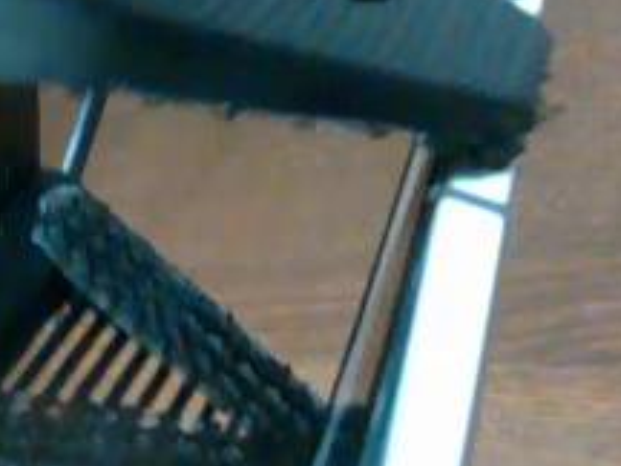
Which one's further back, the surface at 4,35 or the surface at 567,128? The surface at 567,128.
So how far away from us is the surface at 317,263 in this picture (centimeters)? Approx. 41.0 cm.
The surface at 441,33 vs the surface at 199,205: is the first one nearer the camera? Yes.
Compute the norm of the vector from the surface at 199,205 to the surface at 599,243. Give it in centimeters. Approx. 22.3 cm.
